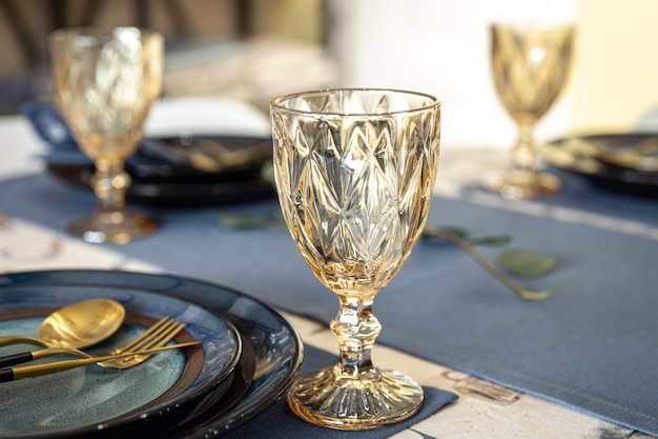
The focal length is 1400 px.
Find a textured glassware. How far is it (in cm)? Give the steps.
Pixel: (355, 228)
Edge pixels: (355, 90), (355, 427)
Apparent size = 427 - 90 = 337 px
Physical size ≈ 16.7 cm
Distance from the camera = focal length * physical size / apparent size = 1400 * 16.7 / 337 = 69.4 cm
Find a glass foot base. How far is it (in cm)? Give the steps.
Pixel: (354, 399)
Edge pixels: (288, 399), (422, 398)
Apparent size = sqrt((422 - 288)^2 + (399 - 398)^2) = 134 px
Physical size ≈ 6.7 cm
Distance from the camera = focal length * physical size / apparent size = 1400 * 6.7 / 134 = 70.0 cm
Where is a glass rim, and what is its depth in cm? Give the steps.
Pixel: (367, 90)
Edge pixels: (270, 102), (440, 102)
Apparent size = 440 - 270 = 170 px
Physical size ≈ 8.6 cm
Distance from the camera = focal length * physical size / apparent size = 1400 * 8.6 / 170 = 70.8 cm
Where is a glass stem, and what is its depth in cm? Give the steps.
Pixel: (355, 335)
Edge pixels: (354, 377), (355, 296)
Apparent size = sqrt((355 - 354)^2 + (377 - 296)^2) = 81 px
Physical size ≈ 4.1 cm
Distance from the camera = focal length * physical size / apparent size = 1400 * 4.1 / 81 = 70.9 cm
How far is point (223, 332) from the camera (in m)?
0.713
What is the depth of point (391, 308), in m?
0.854
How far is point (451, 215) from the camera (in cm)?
110.5
